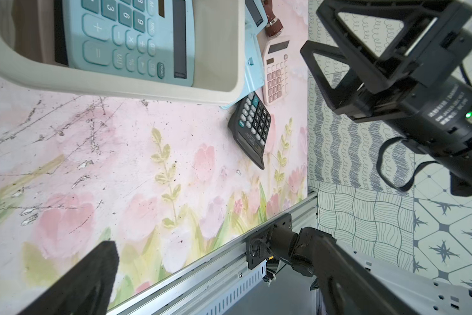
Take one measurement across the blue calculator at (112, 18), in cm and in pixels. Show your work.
Physical size ≈ 15.0 cm
Edges: (63, 18), (193, 18)
Size in pixels = 193 − 63 = 130 px
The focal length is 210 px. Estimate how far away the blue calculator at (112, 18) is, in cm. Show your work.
Distance = focal length × physical size / size in pixels = 210 × 15.0 / 130 = 24.2 cm
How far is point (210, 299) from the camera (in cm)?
40.6
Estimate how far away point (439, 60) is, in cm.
14.7
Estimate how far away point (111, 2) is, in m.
0.206
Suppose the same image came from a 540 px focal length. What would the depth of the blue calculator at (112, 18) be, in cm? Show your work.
Distance = focal length × physical size / size in pixels = 540 × 15.0 / 130 = 62.3 cm
